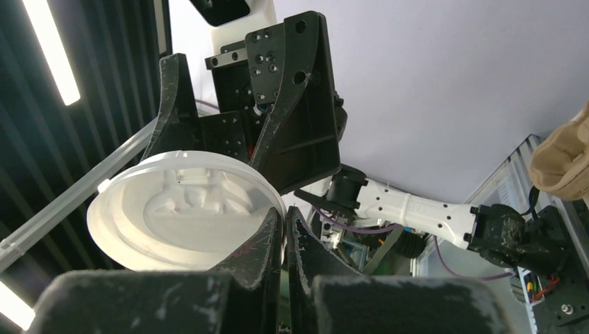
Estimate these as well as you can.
Query: By how much does the camera's distance to pixel (575, 149) exceed its distance to pixel (313, 248)?
(1) 36.3 cm (2) 24.3 cm (3) 54.2 cm
Result: 1
Query: depth of pixel (107, 220)
(1) 16.1 cm (2) 38.9 cm (3) 25.0 cm (4) 10.4 cm
Result: 1
Query: How far is it from pixel (258, 62) over to pixel (420, 149)?
(1) 30.6 cm (2) 67.2 cm (3) 147.6 cm (4) 324.1 cm
Result: 2
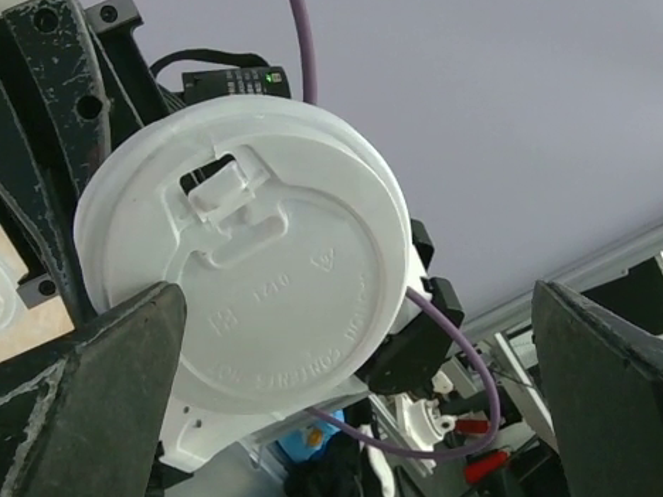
Query: By how much does the camera's distance to pixel (359, 27) exceed its distance to pixel (285, 334)?
(1) 126.6 cm (2) 58.3 cm
Result: 2
Query: depth of pixel (359, 118)
(1) 46.8 cm (2) 78.9 cm
Result: 2
Query: How far is it from pixel (142, 157) over to pixel (359, 118)?
(1) 134.1 cm (2) 266.8 cm (3) 530.5 cm (4) 67.5 cm
Result: 4
